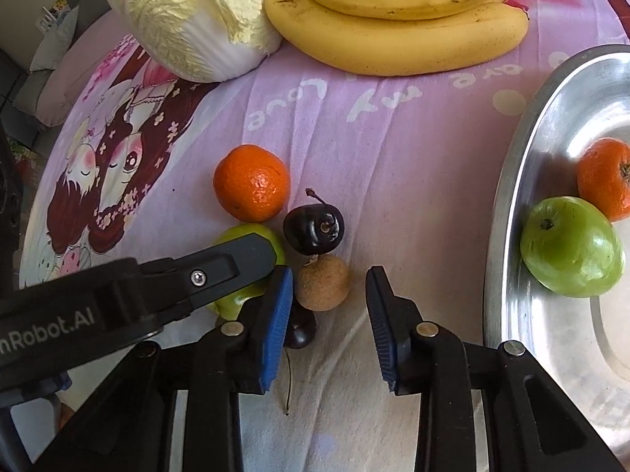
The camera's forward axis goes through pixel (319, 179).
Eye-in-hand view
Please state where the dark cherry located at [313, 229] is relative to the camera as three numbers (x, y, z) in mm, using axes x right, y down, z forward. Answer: [-5, 14, 125]
